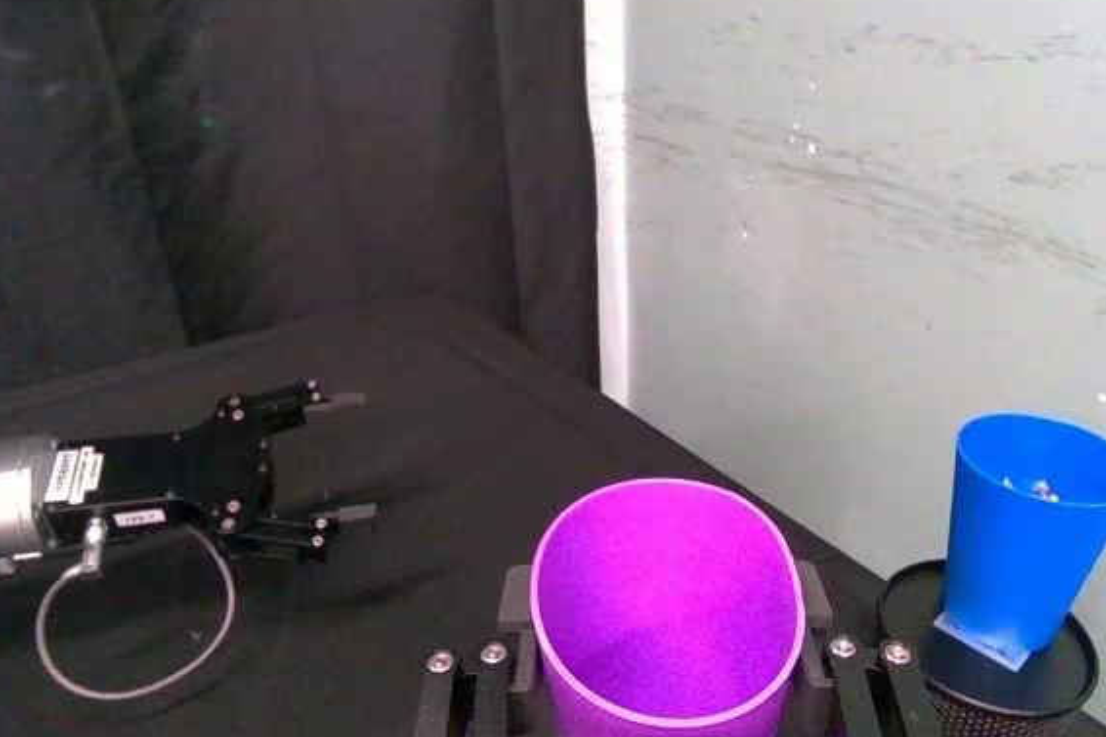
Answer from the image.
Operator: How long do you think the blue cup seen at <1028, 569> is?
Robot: 95 millimeters
